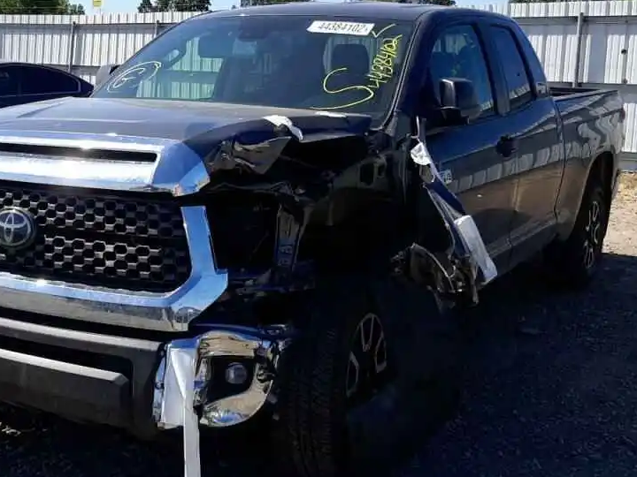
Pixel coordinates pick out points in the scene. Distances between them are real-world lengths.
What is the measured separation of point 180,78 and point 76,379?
2.07 metres

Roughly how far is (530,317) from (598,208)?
1511mm

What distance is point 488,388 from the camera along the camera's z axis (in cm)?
478

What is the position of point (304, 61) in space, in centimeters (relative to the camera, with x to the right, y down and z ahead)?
(-7, -87, 437)

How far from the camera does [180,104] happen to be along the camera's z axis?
4077mm

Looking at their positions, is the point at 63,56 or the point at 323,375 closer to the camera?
the point at 323,375

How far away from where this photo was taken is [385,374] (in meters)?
3.70

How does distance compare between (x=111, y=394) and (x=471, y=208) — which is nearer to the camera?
(x=111, y=394)

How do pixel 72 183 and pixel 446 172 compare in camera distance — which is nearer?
pixel 72 183

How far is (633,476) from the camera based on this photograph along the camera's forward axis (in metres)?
3.86

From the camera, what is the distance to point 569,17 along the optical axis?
43.9ft

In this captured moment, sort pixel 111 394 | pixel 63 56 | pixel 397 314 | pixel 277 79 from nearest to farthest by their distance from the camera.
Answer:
pixel 111 394, pixel 397 314, pixel 277 79, pixel 63 56

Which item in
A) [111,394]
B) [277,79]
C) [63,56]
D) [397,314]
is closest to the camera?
[111,394]

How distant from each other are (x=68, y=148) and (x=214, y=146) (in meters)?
0.53

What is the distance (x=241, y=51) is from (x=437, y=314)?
171cm

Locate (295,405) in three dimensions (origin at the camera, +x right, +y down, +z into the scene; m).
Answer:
(-0.08, 0.58, 3.17)

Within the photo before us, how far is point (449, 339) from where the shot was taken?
4.02 meters

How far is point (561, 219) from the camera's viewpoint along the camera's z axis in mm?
6264

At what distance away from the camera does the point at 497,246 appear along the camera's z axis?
4.94 meters

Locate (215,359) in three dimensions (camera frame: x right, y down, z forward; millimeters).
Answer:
(-343, 399, 2989)

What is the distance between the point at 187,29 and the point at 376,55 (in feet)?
4.23

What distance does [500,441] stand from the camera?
163 inches

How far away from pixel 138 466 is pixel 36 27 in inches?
644
